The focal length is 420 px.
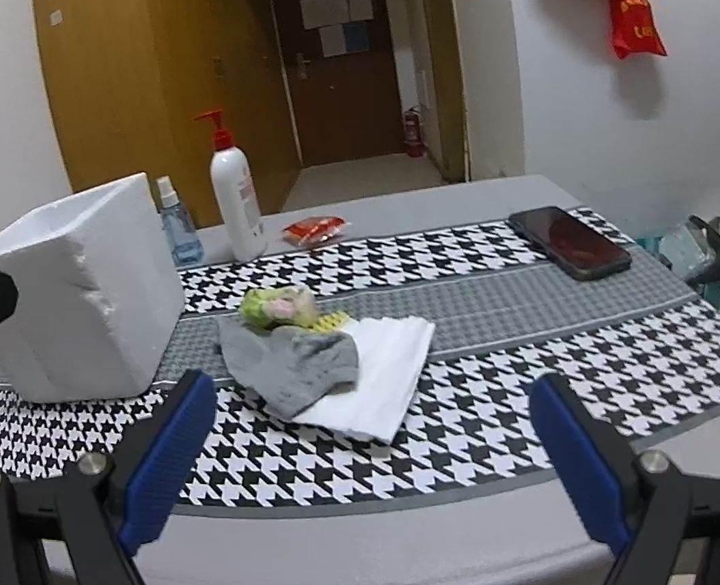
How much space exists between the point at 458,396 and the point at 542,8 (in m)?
1.386

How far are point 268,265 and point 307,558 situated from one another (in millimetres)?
379

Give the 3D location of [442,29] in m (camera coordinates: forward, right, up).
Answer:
(2.371, 0.548, 1.756)

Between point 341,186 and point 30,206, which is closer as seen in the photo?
point 30,206

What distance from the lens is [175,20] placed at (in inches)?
53.43

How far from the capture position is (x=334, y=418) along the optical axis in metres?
0.263

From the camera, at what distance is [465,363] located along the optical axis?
31.3cm

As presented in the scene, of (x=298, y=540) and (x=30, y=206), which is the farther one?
(x=30, y=206)

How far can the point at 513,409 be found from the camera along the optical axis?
0.265 m

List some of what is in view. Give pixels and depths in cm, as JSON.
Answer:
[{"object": "folded white cloth", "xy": [378, 375], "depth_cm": 28.7}, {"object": "grey sock", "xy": [296, 361], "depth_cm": 30.4}, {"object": "whole table", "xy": [439, 538], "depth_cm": 19.6}]

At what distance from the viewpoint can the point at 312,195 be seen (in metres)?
3.209

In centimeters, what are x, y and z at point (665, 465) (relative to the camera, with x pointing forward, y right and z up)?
(6.4, 6.2, -3.7)

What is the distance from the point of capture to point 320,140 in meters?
3.863

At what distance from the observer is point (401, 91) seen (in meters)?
3.611

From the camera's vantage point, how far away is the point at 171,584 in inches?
7.18

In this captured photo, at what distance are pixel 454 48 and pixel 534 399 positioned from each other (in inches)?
114.63

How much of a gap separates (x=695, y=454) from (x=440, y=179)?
120.26 inches

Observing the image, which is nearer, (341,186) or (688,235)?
(688,235)
